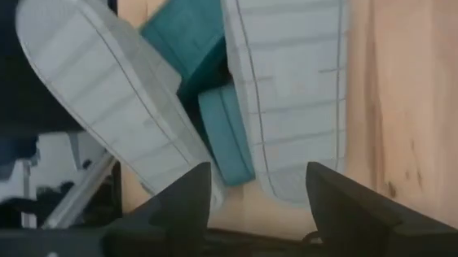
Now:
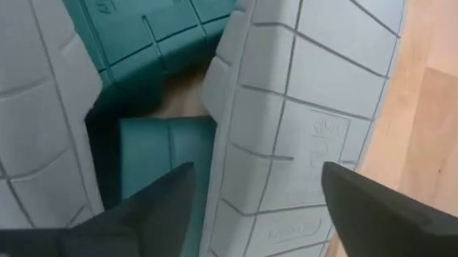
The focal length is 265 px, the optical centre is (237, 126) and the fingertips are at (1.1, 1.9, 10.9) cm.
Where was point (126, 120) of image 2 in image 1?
[200, 93]
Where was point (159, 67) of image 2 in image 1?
[208, 60]
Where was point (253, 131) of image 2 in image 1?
[241, 71]
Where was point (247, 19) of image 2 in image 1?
[224, 18]
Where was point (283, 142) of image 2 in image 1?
[259, 69]
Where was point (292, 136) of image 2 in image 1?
[263, 63]
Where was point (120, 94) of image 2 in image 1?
[195, 81]
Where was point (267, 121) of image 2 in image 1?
[242, 62]
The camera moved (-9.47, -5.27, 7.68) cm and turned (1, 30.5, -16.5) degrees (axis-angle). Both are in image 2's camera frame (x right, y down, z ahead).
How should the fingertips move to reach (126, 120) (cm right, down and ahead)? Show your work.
Same point in image 1: (200, 93)
Lens distortion: small
Corrected for the turn = (200, 93) rotated by (-1, -30.5, 16.5) degrees = (44, 55)
Disparity in x = 44 - 126 = -82 px
Pixels from centre = 44 - 237 = -193 px
Depth = (focal length * move right - pixels from centre * move ahead) / disparity = (265 * (-9.47) - (-193) * 7.68) / (-82) = (-2509.55 - (-1482.24)) / (-82) = -1027.31 / (-82) = 12.5 cm
Right of the camera = (x - centre x) * depth / focal length = (126 - 237) * 12.5 / 265 = -5.2 cm
Down from the camera = (y - centre y) * depth / focal length = (120 - 126) * 12.5 / 265 = -0.3 cm
From the fingertips = (right, down, depth) - fingertips = (-5.2, -0.3, 12.5) - (1.1, 1.9, 10.9) = (-6.3, -2.2, 1.6) cm
Would the fingertips close on that exact spot? no
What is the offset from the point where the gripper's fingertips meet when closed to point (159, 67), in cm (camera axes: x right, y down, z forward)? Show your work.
Same point in image 1: (208, 60)
Lens distortion: small
Corrected for the turn = (208, 60) rotated by (-1, -30.5, 16.5) degrees = (69, 22)
Disparity in x = 69 - 159 = -90 px
Pixels from centre = 69 - 237 = -168 px
Depth = (focal length * move right - pixels from centre * move ahead) / disparity = (265 * (-9.47) - (-168) * 7.68) / (-90) = (-2509.55 - (-1290.24)) / (-90) = -1219.31 / (-90) = 13.5 cm
Right of the camera = (x - centre x) * depth / focal length = (159 - 237) * 13.5 / 265 = -4.0 cm
Down from the camera = (y - centre y) * depth / focal length = (67 - 126) * 13.5 / 265 = -3.0 cm
From the fingertips = (right, down, depth) - fingertips = (-4.0, -3.0, 13.5) - (1.1, 1.9, 10.9) = (-5.1, -4.9, 2.6) cm
Would the fingertips close on that exact spot? no
